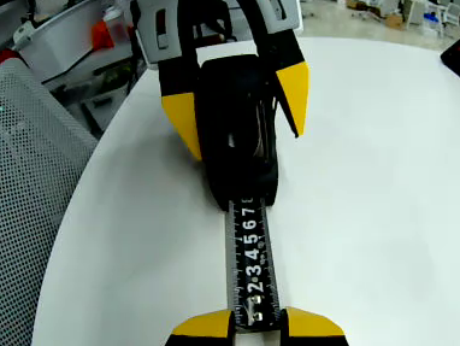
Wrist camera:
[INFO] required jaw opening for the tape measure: 2.3 cm
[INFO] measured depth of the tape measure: 11.9 cm
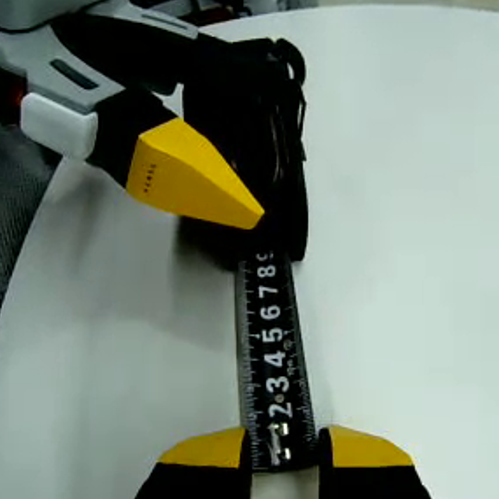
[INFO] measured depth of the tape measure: 10.9 cm
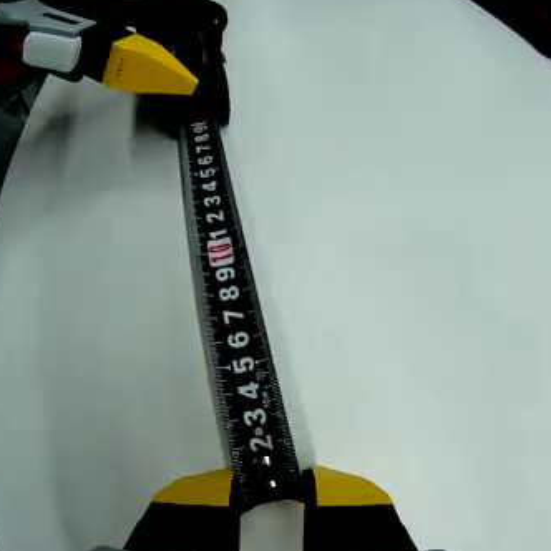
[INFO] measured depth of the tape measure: 11.4 cm
